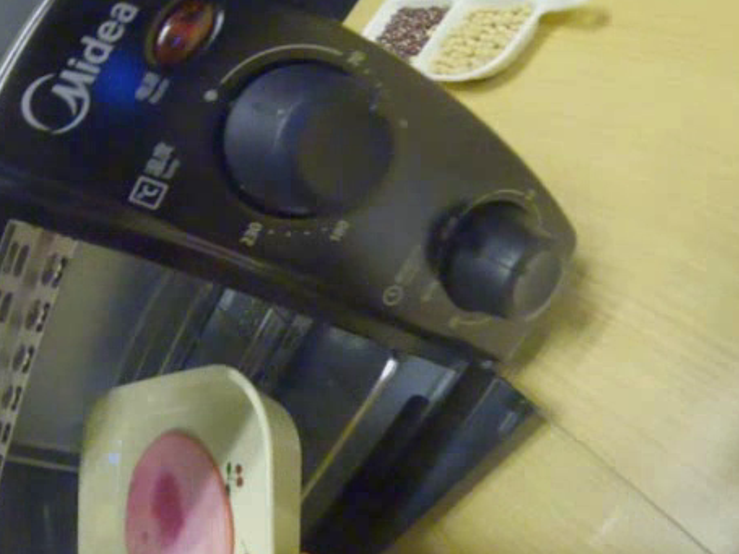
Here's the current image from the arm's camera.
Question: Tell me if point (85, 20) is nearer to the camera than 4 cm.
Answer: no

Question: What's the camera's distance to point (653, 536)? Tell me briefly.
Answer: From the lens, point (653, 536) is about 14.2 cm away.

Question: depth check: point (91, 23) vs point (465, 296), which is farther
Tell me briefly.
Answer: In this photo, of point (91, 23) and point (465, 296), the more distant one is point (465, 296).

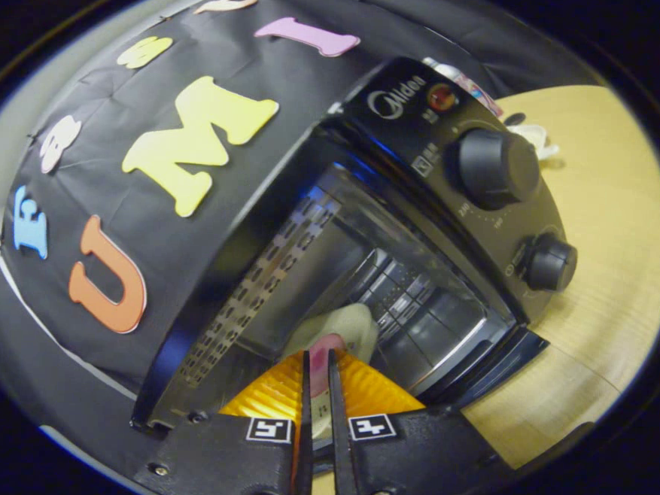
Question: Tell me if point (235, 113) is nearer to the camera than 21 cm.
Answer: no

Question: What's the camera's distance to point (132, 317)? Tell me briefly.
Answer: From the lens, point (132, 317) is about 41.0 cm away.

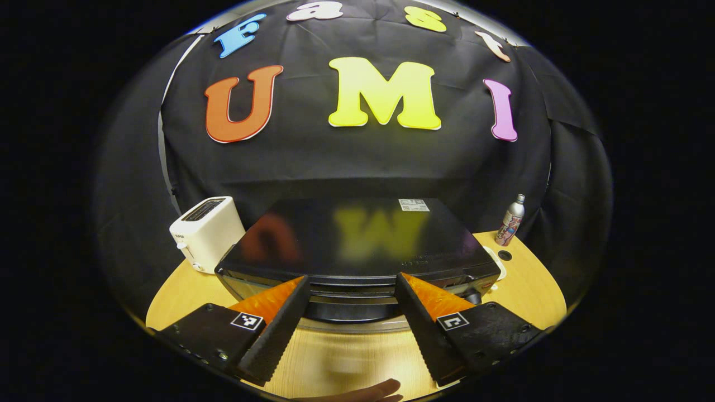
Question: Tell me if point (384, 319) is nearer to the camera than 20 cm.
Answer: yes

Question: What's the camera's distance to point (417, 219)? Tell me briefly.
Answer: From the lens, point (417, 219) is about 23.4 cm away.

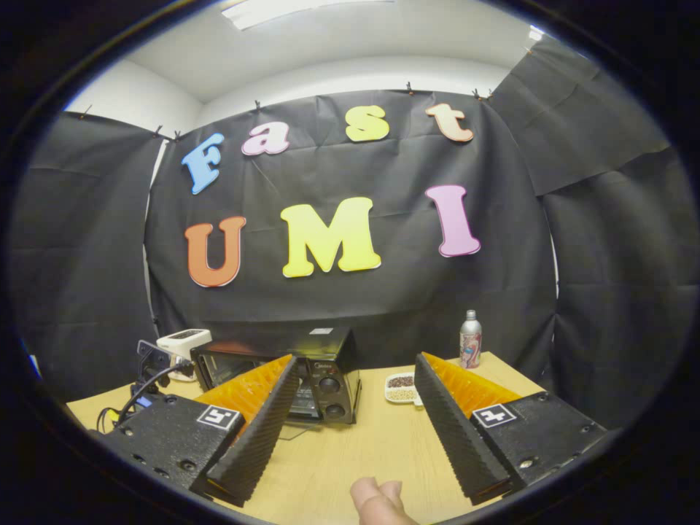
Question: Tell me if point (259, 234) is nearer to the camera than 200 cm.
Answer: yes

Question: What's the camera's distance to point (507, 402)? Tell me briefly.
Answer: From the lens, point (507, 402) is about 6.1 cm away.

